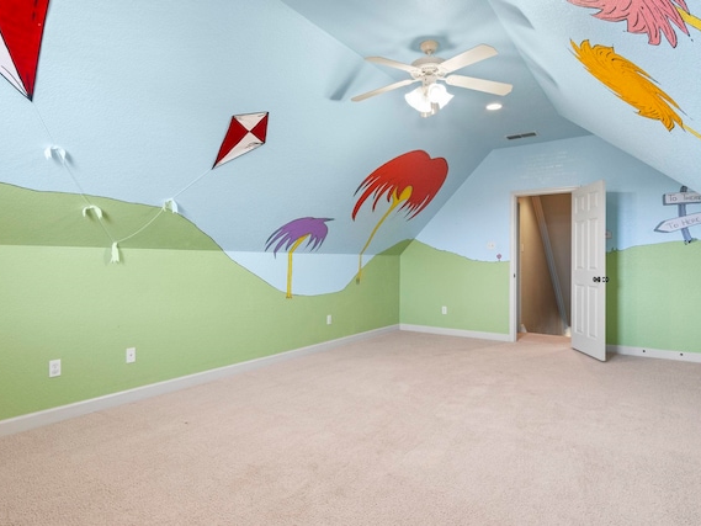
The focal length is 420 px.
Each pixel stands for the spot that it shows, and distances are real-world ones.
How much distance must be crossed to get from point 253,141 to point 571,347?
429 centimetres

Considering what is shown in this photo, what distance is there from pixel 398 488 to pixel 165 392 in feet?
7.22

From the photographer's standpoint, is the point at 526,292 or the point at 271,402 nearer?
the point at 271,402

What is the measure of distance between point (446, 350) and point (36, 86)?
4.31 metres

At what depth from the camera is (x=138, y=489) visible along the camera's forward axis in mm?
1946

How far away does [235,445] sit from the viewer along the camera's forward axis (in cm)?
240

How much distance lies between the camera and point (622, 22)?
61.1 inches

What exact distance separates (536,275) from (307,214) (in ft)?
15.4

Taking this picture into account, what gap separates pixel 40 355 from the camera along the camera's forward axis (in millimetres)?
2687

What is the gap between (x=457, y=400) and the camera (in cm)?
315

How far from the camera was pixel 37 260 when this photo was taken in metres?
2.67

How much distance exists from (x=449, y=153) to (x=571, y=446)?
3416 mm

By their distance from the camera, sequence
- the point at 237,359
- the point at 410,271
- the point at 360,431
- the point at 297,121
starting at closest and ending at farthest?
1. the point at 360,431
2. the point at 297,121
3. the point at 237,359
4. the point at 410,271

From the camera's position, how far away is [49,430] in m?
2.62

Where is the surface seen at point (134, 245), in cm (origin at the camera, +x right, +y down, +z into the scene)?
(-159, -13, 314)

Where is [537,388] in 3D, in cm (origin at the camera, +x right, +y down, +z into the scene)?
(154, 103, 343)

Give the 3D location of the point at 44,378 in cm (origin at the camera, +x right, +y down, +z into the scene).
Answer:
(-195, 74, 271)

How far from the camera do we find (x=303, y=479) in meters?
2.02

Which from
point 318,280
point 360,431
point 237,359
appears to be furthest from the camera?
point 318,280

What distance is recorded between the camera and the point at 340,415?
2.85 metres

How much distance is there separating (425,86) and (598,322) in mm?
3230

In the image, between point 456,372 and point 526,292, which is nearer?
point 456,372

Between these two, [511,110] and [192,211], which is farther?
[511,110]
